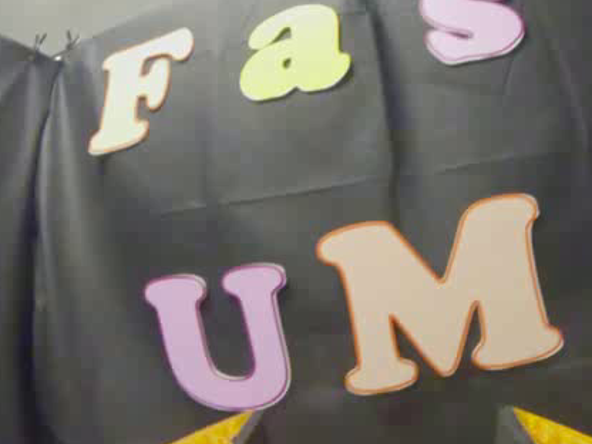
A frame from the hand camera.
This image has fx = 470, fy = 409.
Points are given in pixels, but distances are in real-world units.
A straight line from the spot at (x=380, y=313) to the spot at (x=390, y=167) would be 0.29 m long.
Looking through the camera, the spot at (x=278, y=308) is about 0.80 m away.
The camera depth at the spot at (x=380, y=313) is 0.74 m.
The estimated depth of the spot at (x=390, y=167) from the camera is 0.79 m.
